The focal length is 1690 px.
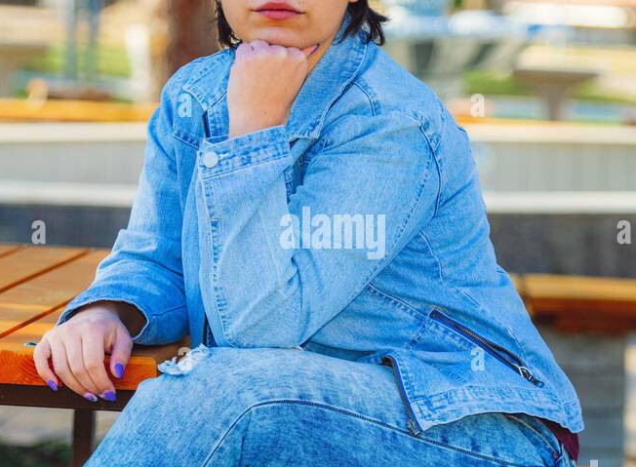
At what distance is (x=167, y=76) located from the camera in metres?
11.9

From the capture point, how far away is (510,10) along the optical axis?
43.6m

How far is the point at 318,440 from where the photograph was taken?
2427mm

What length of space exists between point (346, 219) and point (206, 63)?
0.45 meters

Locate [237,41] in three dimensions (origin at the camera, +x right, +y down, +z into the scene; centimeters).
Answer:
(-14, -35, 305)

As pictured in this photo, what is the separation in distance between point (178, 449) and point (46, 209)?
3.33 metres

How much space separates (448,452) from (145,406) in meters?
0.45

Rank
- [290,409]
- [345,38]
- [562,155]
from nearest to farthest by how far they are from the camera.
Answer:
[290,409]
[345,38]
[562,155]

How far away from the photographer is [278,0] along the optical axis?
9.16 ft

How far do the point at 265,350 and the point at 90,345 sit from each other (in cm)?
34

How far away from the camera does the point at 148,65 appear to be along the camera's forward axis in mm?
14290

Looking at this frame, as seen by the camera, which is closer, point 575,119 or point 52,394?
point 52,394

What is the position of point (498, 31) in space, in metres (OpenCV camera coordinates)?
(1.02, -1.14, 9.53)

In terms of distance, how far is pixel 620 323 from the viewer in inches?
202

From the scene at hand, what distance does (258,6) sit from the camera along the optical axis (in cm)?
280

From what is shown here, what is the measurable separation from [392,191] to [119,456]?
1.95 ft

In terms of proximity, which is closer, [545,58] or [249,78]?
[249,78]

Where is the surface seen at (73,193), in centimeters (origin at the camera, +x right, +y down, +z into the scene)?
(-82, -13, 566)

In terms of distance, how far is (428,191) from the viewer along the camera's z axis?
266cm

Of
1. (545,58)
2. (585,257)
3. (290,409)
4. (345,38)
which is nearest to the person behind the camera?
(290,409)

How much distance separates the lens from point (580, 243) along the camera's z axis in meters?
5.75

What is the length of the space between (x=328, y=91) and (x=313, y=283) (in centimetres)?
35

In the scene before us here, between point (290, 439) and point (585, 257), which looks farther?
point (585, 257)
